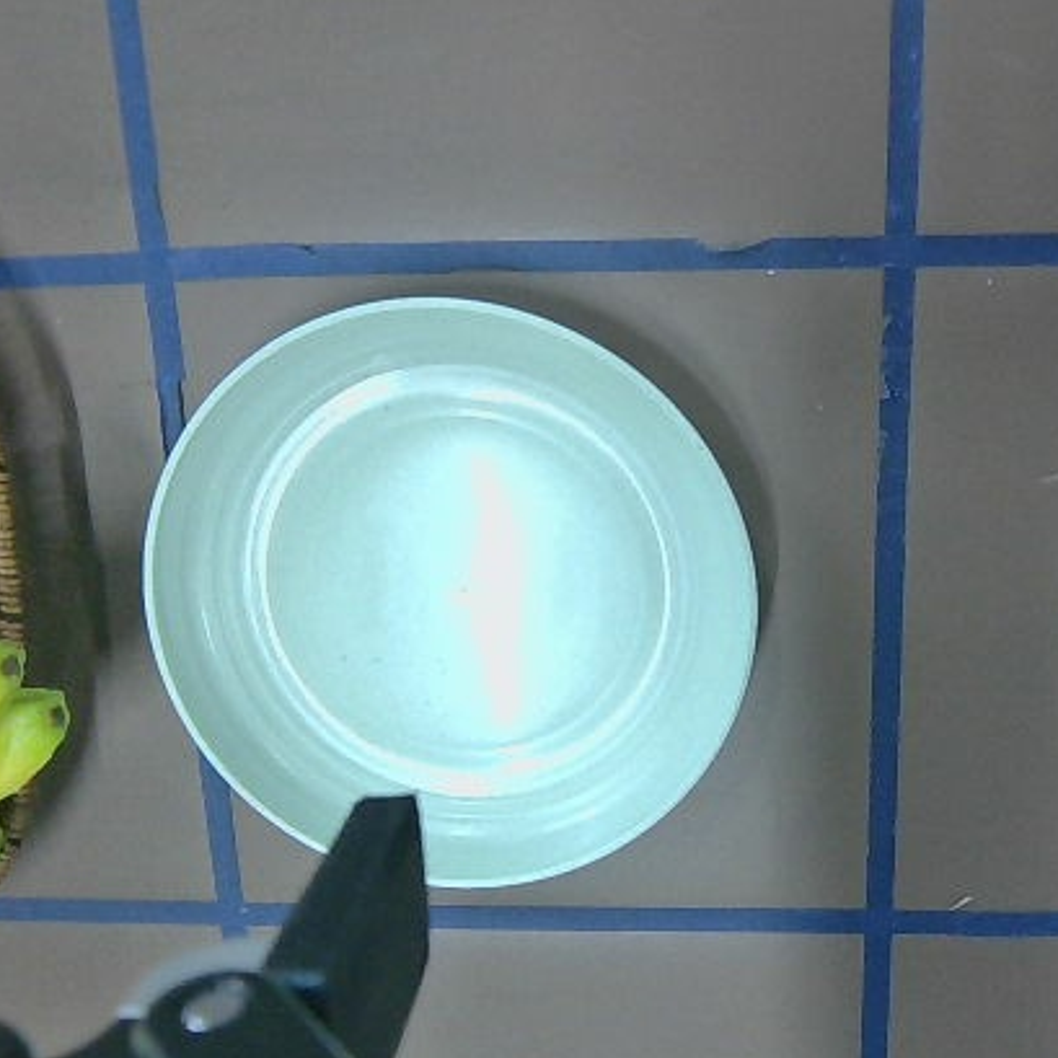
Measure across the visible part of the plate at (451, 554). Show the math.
Real size: about 19.8 cm
Edges: (153, 499), (745, 678)
Size in the image = sqrt((745 - 153)^2 + (678 - 499)^2) = 618 px
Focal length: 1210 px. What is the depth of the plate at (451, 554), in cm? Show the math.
Distance from the camera = focal length * real size / size in the image = 1210 * 19.8 / 618 = 38.8 cm
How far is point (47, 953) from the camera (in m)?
0.460
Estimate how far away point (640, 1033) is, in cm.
45.7
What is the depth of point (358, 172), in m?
0.382
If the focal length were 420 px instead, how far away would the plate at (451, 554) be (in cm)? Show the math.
Distance from the camera = focal length * real size / size in the image = 420 * 19.8 / 618 = 13.5 cm
